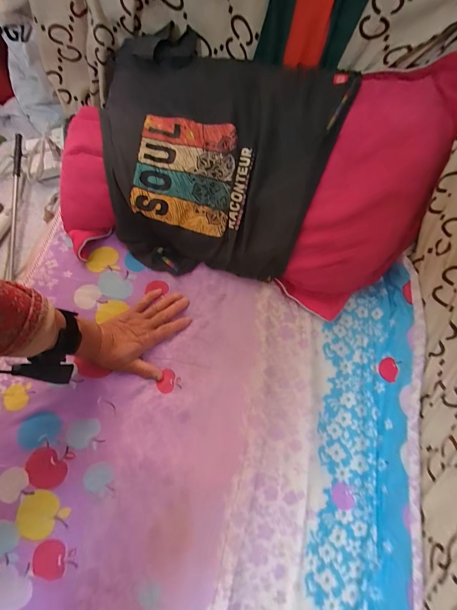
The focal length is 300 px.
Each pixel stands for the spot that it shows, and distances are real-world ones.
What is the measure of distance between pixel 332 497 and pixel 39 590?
1.384 ft

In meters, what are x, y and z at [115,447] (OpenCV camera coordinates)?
(-0.172, 0.216, 0.459)

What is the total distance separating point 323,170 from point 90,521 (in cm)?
63.6

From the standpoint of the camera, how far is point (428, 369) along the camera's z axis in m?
0.430

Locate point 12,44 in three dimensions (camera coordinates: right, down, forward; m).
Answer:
(-0.412, -0.497, 0.578)

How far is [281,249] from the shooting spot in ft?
1.665

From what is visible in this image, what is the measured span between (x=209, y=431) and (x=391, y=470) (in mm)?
271

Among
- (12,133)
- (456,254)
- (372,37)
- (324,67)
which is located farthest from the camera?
(12,133)

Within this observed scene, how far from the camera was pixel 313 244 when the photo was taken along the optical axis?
49.5 cm

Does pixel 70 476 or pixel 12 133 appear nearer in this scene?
pixel 70 476

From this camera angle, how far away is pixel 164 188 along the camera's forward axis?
0.540 meters

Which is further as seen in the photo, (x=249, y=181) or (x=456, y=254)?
(x=249, y=181)

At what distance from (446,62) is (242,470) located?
667 mm

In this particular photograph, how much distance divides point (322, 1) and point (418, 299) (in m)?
0.469

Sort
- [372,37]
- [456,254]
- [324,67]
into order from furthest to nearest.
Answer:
[324,67], [372,37], [456,254]

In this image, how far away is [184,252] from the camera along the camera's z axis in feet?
1.894

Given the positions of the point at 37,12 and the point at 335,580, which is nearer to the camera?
the point at 335,580

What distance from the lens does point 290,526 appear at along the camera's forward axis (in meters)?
0.427

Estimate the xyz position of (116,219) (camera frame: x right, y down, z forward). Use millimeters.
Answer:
(-209, -160, 566)

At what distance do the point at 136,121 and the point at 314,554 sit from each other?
0.749 meters

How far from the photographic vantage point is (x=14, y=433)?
46.5cm

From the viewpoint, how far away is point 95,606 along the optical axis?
40.1 cm

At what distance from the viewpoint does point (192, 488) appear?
0.436 metres
